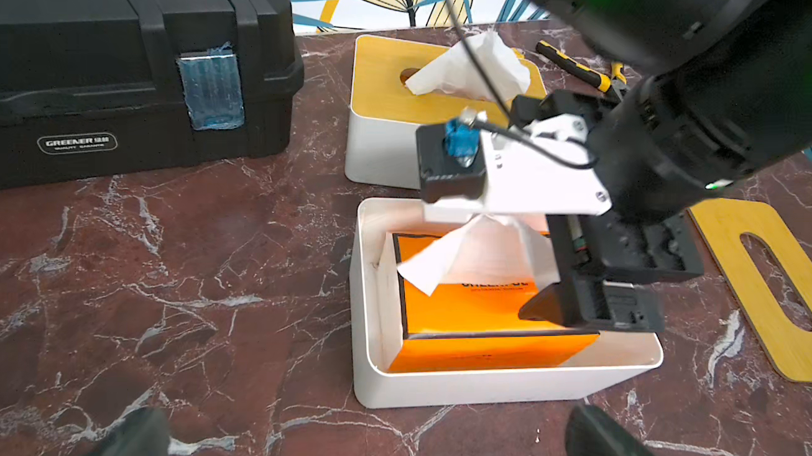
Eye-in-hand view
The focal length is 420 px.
[request] In the image from the wrist camera, what shift lines the gripper up on the toolbox at (7, 39)?
[reply] 0.252 m to the left and 0.042 m up should do it.
[request] I need the distance from the fingertips to the tissue box at (388, 112).
[reply] The fingertips are 0.327 m from the tissue box at (388, 112).
[request] How should I move, left or right, to get my gripper in line with the orange pack?
[reply] Right, no doubt.
